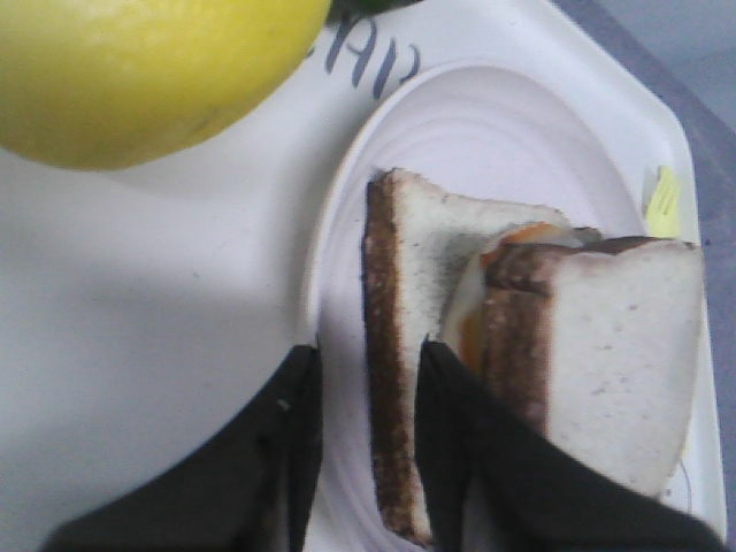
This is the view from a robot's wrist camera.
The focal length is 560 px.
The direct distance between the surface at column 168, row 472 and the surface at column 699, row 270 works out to 227 millimeters.
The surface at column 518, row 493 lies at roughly 65 millimeters from the camera.
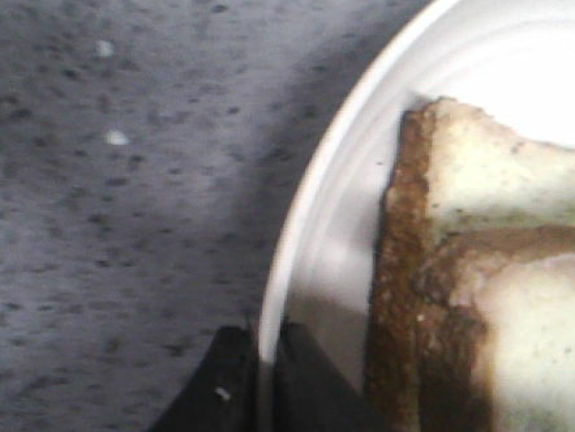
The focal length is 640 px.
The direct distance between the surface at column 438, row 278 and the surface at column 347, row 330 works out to 31 millimeters.
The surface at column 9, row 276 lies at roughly 124 millimeters from the camera.
